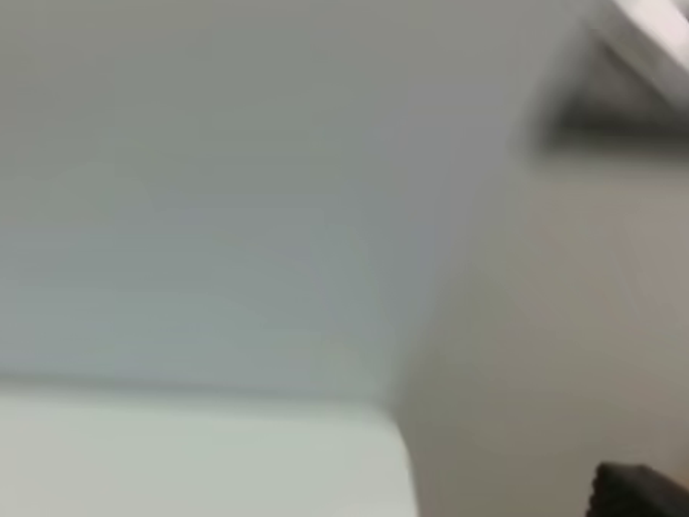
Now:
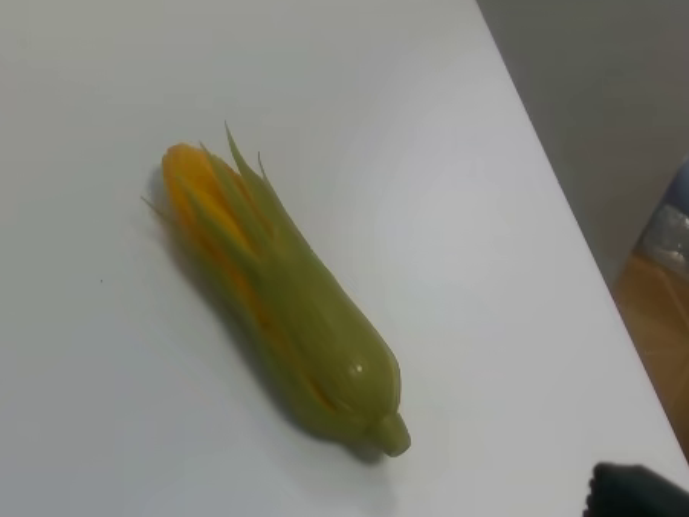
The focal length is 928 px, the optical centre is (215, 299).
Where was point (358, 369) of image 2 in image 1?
out of view
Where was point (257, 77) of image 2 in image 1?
out of view
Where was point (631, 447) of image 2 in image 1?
out of view
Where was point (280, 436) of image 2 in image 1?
out of view
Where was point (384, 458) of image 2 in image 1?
out of view
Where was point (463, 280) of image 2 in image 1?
out of view
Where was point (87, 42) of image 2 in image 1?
[112, 465]
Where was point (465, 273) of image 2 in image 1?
out of view
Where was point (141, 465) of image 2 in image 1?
out of view
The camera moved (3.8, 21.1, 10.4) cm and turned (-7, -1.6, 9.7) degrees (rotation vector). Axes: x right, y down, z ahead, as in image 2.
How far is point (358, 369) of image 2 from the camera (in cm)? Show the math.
Same point in image 1: out of view, so can't triangulate
Depth by eye ≈ 38.2 cm
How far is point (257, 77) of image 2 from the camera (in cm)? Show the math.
Same point in image 1: out of view, so can't triangulate
Depth by eye ≈ 57.1 cm
